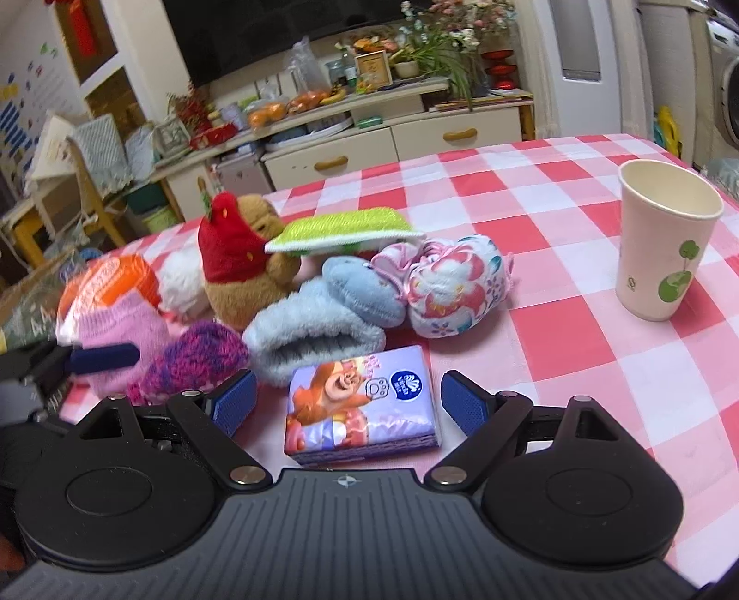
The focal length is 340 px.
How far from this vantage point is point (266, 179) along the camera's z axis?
51.05 inches

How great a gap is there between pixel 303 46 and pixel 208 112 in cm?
58.7

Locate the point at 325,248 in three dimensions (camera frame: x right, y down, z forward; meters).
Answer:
(-0.013, -0.023, 0.190)

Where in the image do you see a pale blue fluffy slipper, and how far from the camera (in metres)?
(319,333), 0.174 metres

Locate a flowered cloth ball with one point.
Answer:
(455, 290)

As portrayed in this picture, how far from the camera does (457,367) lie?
168mm

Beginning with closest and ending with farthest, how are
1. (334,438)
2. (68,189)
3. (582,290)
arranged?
(334,438)
(582,290)
(68,189)

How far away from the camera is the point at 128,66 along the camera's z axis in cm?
120.0

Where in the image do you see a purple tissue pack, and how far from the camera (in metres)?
(363, 406), 0.140 metres

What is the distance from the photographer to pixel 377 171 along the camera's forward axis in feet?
1.364

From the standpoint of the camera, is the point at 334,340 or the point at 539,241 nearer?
the point at 334,340

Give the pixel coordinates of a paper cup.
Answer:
[665,240]

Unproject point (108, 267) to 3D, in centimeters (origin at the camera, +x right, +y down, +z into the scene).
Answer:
(-23.1, -2.3, 26.8)

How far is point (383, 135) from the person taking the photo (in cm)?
116.1

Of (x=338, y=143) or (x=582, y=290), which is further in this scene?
(x=338, y=143)

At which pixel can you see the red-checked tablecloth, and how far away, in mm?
(577,207), 238 mm

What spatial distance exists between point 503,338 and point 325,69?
1349 mm

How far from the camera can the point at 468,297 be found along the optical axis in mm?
155

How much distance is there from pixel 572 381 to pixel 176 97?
1.823m

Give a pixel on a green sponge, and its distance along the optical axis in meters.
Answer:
(342,230), 0.192 meters

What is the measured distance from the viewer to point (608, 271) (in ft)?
0.583

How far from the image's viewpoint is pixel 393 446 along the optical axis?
0.427 ft

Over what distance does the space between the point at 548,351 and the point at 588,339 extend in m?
0.025
